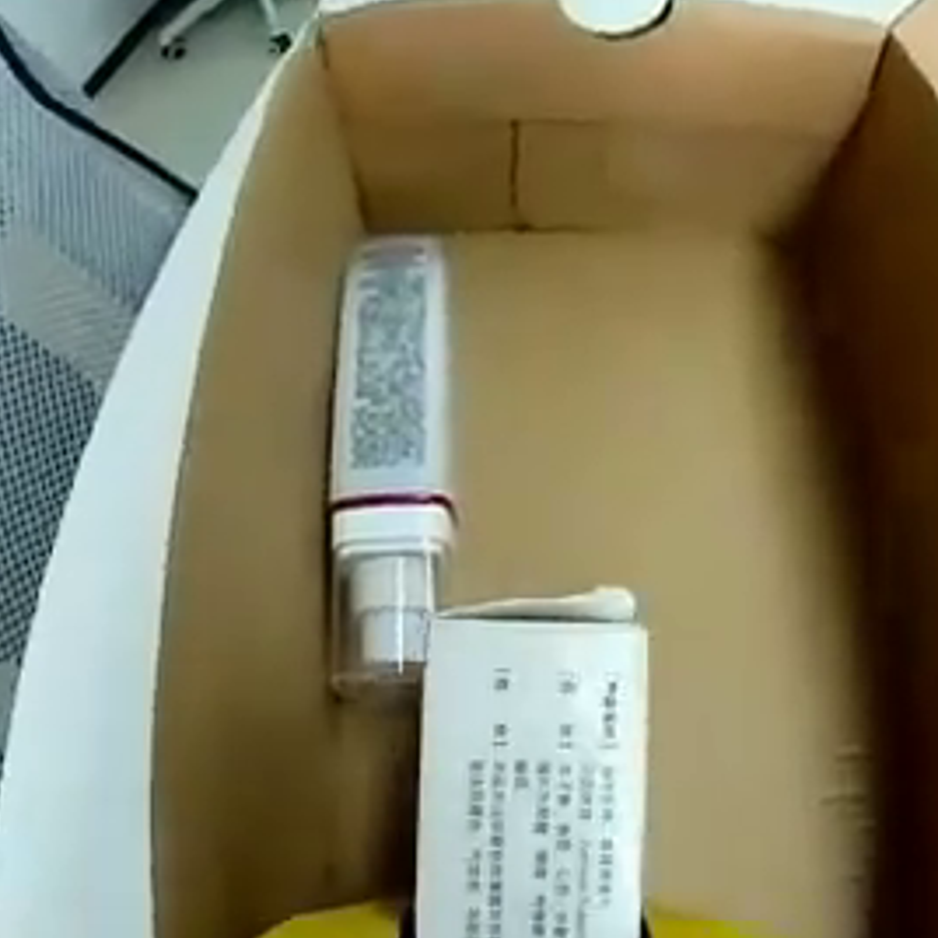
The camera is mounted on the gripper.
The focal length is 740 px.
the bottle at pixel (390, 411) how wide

Approx. 28 mm

